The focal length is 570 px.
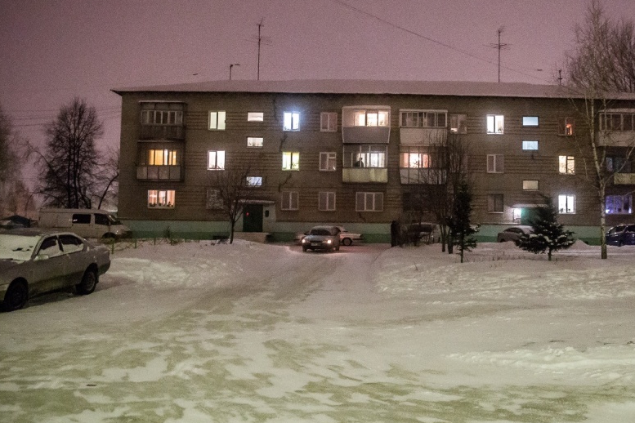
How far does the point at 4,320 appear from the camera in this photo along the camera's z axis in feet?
38.5

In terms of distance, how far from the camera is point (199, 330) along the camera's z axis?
10.7 metres

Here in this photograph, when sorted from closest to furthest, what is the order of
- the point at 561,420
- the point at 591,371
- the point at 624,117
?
1. the point at 561,420
2. the point at 591,371
3. the point at 624,117

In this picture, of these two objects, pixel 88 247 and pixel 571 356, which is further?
pixel 88 247

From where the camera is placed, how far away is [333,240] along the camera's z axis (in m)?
33.0

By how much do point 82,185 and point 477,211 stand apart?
41.6 meters

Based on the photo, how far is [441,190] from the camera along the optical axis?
87.0 feet

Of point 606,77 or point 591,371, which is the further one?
point 606,77

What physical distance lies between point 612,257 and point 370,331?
52.1 feet

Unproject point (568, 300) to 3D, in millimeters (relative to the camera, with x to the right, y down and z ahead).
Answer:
(6158, 2188, 13440)

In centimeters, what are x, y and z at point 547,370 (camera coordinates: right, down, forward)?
(319, 220, 765)

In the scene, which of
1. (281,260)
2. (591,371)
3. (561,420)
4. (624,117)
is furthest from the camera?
(624,117)

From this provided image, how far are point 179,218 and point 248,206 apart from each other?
5.25m

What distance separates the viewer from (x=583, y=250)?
103 feet

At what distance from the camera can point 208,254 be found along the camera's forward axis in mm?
24103

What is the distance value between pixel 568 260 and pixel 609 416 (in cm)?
1606

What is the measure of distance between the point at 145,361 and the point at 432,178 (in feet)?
72.5

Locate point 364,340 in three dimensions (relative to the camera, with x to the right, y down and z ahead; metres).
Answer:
(0.82, 2.22, 9.85)

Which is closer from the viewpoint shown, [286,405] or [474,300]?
[286,405]

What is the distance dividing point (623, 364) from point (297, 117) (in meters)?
38.4

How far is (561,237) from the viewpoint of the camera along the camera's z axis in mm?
20748

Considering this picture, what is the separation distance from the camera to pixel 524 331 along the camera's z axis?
32.1 ft

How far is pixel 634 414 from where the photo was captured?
18.8 feet
